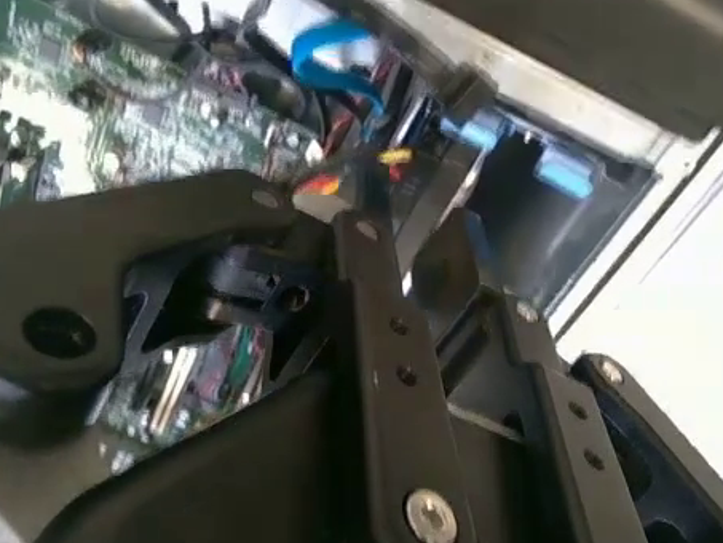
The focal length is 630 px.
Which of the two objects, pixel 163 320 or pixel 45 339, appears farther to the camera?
pixel 163 320

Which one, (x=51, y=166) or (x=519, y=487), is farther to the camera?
(x=51, y=166)

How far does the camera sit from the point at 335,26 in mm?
169

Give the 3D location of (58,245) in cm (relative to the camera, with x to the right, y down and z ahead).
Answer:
(-3.7, -0.3, 7.9)

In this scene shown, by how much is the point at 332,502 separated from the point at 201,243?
0.045 metres

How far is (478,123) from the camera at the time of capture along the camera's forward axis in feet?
0.567

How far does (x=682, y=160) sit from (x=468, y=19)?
0.069m

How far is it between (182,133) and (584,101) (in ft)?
0.788

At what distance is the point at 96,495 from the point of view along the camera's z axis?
0.061 meters

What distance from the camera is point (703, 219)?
14.01 inches

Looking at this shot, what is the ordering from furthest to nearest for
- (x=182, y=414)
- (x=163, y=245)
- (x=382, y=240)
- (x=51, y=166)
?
(x=182, y=414) → (x=51, y=166) → (x=382, y=240) → (x=163, y=245)

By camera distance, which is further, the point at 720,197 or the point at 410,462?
the point at 720,197

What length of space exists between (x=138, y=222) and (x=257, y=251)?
20 millimetres

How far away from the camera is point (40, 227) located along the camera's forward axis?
0.262 feet

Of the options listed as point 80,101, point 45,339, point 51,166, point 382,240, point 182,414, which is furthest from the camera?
point 182,414

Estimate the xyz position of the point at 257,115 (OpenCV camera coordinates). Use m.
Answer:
(-0.054, -0.082, 0.330)

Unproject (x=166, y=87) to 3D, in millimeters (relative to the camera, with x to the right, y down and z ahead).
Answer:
(-101, -96, 327)

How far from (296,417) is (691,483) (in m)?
0.059

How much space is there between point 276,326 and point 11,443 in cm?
4.8

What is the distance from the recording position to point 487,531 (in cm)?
7.4

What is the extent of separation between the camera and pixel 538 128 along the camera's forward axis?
17.6 centimetres

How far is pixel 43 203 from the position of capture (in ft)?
0.274

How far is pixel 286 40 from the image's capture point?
0.226m
